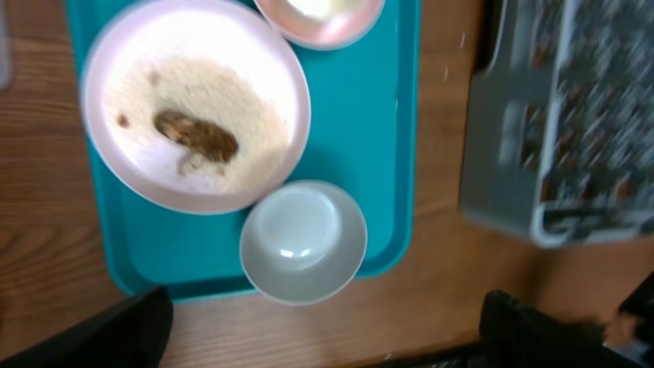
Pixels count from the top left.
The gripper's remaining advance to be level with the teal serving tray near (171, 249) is 19 cm.
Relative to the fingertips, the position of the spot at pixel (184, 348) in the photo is lower.
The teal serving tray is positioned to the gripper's left.
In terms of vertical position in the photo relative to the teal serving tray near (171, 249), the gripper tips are further down.
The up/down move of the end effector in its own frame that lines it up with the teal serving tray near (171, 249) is 13 cm down.
